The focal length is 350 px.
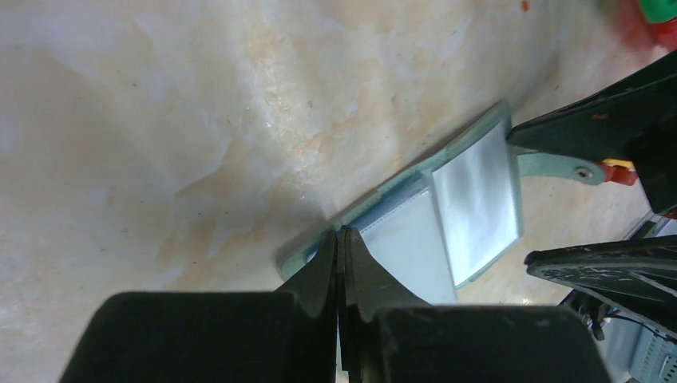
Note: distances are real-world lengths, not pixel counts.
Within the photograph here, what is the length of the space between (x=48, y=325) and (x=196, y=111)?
0.268 ft

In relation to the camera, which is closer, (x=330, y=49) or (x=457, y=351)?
(x=457, y=351)

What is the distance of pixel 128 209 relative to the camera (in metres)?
0.109

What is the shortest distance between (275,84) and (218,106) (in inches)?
0.85

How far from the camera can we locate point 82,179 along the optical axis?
0.100 m

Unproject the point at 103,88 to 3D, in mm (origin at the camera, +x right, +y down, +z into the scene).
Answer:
(-67, -29, 96)

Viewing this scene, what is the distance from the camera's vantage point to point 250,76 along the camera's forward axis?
0.117 m

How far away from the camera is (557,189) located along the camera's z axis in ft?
0.931

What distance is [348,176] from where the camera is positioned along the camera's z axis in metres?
0.155

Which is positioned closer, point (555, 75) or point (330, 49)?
point (330, 49)

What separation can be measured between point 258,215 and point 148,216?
0.038 metres

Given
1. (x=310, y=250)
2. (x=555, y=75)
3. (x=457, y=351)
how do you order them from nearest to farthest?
(x=457, y=351) < (x=310, y=250) < (x=555, y=75)

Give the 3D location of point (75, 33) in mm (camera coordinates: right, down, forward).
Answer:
(-70, -41, 89)

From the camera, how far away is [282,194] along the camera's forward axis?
139 millimetres

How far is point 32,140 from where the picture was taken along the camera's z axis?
0.297 ft

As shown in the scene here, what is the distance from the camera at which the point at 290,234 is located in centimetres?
14.7

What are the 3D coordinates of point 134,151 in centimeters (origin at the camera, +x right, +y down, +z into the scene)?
(-6.4, -1.2, 10.5)

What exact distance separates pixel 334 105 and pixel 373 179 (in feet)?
0.137

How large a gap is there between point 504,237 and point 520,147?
0.065m

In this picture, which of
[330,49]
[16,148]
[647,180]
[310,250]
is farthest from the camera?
[647,180]

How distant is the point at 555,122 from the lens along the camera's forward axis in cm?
18.8

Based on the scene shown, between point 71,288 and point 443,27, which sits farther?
point 443,27

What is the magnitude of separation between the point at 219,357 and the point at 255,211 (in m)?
0.105
